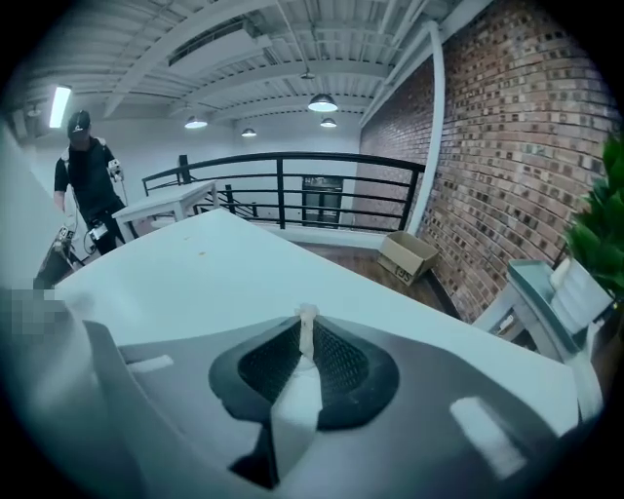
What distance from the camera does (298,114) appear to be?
14.244ft

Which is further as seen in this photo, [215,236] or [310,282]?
[215,236]

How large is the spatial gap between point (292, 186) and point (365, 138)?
10.529ft

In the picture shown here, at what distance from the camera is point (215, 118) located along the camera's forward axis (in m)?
3.306

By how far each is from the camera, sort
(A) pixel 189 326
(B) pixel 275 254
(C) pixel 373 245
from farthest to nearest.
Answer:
(C) pixel 373 245
(B) pixel 275 254
(A) pixel 189 326

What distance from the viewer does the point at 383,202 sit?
2.432 meters

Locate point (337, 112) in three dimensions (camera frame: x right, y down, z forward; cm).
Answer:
(97.8, -457.2, 419.7)

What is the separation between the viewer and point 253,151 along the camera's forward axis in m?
5.174

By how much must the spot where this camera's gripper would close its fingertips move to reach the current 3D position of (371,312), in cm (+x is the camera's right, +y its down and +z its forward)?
(6.7, 1.7, 2.2)

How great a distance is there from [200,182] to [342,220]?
18.238 ft

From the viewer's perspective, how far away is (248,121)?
178.20 inches

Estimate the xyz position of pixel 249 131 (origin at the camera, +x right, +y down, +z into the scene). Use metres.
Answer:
(-1.988, -3.570, 3.913)

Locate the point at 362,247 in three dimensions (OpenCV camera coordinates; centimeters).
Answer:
(57.2, 6.8, 156.7)

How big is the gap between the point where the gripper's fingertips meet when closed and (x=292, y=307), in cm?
3.1

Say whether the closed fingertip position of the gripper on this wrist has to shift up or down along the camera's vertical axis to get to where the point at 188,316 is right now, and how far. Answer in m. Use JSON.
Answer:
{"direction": "down", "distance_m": 0.020}

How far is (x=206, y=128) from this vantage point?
345.8cm

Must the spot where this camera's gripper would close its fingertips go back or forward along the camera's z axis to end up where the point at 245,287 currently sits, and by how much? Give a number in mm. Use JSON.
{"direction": "forward", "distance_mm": 44}

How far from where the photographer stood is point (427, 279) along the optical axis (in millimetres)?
1084

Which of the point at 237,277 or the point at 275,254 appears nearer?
the point at 237,277

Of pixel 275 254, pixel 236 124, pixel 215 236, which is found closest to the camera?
pixel 275 254

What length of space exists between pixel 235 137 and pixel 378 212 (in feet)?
21.058

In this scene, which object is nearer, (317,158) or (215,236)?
(215,236)

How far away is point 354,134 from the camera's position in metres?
4.564

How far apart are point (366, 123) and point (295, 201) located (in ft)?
12.764

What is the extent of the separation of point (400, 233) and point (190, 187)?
5.984ft

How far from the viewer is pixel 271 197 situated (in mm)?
5315

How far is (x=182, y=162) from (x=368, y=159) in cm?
346.1
